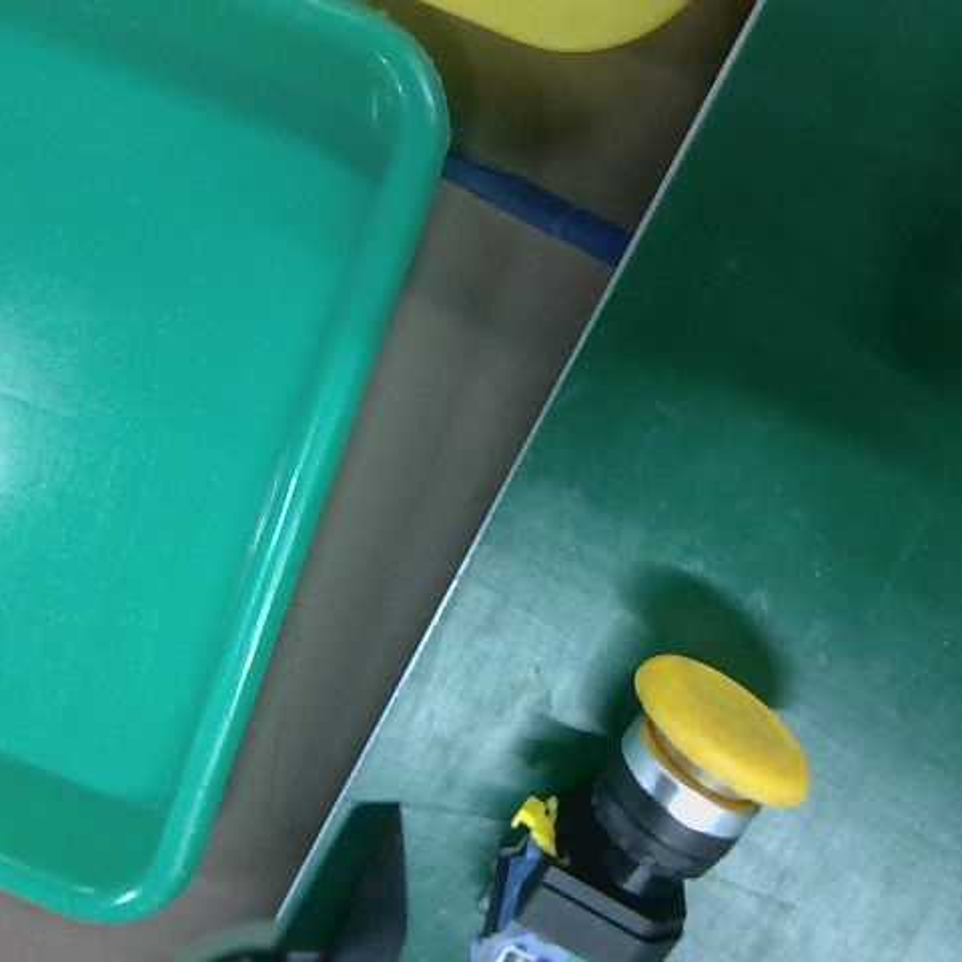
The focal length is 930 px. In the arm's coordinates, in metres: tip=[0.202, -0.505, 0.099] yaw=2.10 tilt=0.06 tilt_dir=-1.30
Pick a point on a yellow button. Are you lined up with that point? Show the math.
Yellow button: pixel (702, 712)
Spot straight below the gripper: (678, 775)
Offset right in the picture ≈ 0.005 m
Offset up in the picture ≈ 0.012 m
Picture right, in the arm's axes = (cos(yaw), sin(yaw)) = (cos(2.10), sin(2.10)) = (-0.505, 0.863)
Picture up, in the arm's axes = (-sin(yaw), cos(yaw)) = (-0.863, -0.505)
Move = offset right × picture right + offset up × picture up = 0.005 × (-0.505, 0.863) + 0.012 × (-0.863, -0.505) = (-0.013, -0.002) m
Target = tip + move = (0.202, -0.505) + (-0.013, -0.002) = (0.189, -0.507) m
Distance to move = √((-0.013)² + (-0.002)²) = 0.013 m
Lined up (within 0.02 m)? 0.013 < 0.02, so yes
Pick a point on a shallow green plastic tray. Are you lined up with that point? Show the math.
Shallow green plastic tray: pixel (199, 179)
Spot straight below the gripper: (678, 775)
Offset right in the picture ≈ -0.122 m
Offset up in the picture ≈ 0.132 m
Picture right, in the arm's axes = (cos(yaw), sin(yaw)) = (cos(2.10), sin(2.10)) = (-0.505, 0.863)
Picture up, in the arm's axes = (-sin(yaw), cos(yaw)) = (-0.863, -0.505)
Move = offset right × picture right + offset up × picture up = -0.122 × (-0.505, 0.863) + 0.132 × (-0.863, -0.505) = (-0.052, -0.172) m
Target = tip + move = (0.202, -0.505) + (-0.052, -0.172) = (0.150, -0.677) m
Distance to move = √((-0.052)² + (-0.172)²) = 0.180 m
Lined up (within 0.02 m)? 0.180 ≥ 0.02, so no
